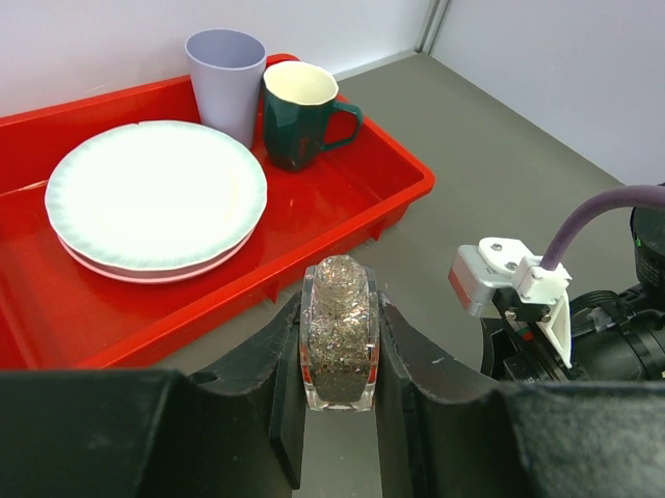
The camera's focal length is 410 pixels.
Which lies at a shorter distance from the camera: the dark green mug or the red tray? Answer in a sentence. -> Looking at the dark green mug and the red tray, what sits nearer the lens is the red tray.
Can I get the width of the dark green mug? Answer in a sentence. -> To fit around the dark green mug, the fingers should spread 98 millimeters.
